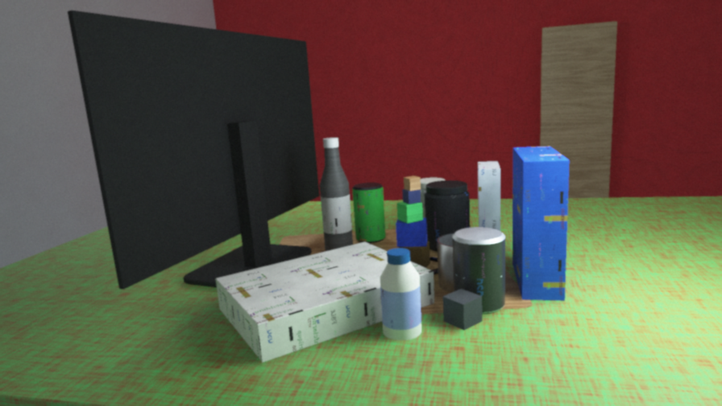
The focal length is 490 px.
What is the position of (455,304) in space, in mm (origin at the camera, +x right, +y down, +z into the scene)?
(128, 136, 662)

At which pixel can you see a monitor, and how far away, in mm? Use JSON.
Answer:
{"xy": [195, 141], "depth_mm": 802}

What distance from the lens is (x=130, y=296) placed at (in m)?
0.851

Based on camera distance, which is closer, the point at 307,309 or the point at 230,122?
the point at 307,309

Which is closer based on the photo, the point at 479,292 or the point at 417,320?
the point at 417,320

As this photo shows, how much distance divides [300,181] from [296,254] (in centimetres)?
20.4

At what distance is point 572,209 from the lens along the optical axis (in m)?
1.218

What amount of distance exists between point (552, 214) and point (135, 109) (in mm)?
607

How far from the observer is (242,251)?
3.361 feet

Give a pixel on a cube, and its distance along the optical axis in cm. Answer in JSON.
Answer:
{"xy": [412, 183], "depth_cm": 85.9}

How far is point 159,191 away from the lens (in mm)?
734

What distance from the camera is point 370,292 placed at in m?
0.678

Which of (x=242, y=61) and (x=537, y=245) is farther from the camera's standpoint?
(x=242, y=61)

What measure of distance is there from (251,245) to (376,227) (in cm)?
27.5

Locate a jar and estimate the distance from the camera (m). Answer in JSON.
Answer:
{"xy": [446, 209], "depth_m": 0.938}

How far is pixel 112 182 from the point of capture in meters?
0.659

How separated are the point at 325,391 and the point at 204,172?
44.2 centimetres

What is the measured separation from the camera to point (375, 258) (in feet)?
2.627

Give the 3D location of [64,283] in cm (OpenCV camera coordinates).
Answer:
(-56.7, 15.4, 94.0)

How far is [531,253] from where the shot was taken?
717mm
